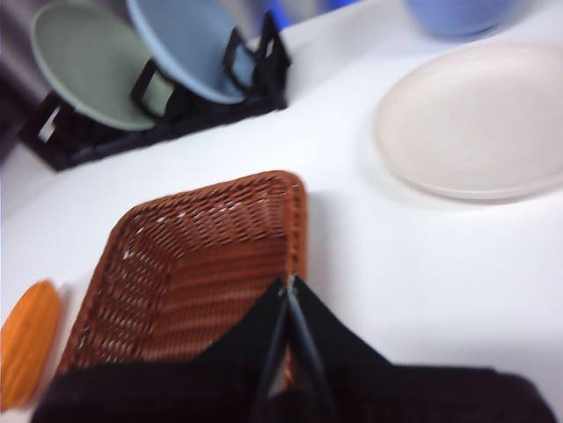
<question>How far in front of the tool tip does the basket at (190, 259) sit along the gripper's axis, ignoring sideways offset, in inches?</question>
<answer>9.3 inches</answer>
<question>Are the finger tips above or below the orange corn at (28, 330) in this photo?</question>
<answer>Above</answer>
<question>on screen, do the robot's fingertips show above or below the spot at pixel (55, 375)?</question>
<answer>Above</answer>
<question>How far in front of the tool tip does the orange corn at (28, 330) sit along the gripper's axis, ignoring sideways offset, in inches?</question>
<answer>7.4 inches</answer>
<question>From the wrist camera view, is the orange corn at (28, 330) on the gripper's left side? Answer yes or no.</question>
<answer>Yes</answer>
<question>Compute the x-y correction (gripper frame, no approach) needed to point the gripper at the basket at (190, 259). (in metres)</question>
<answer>0.097 metres to the left, 0.116 metres down</answer>
